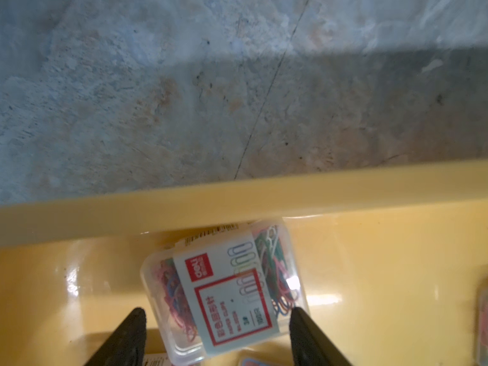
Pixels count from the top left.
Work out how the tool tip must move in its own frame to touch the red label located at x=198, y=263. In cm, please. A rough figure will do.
1 centimeter left, then 2 centimeters up, then 1 centimeter forward.

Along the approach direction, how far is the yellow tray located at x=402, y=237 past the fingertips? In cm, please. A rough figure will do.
3 centimeters.

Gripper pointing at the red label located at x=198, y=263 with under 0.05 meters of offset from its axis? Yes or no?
Yes.

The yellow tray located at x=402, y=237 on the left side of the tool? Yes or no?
No.

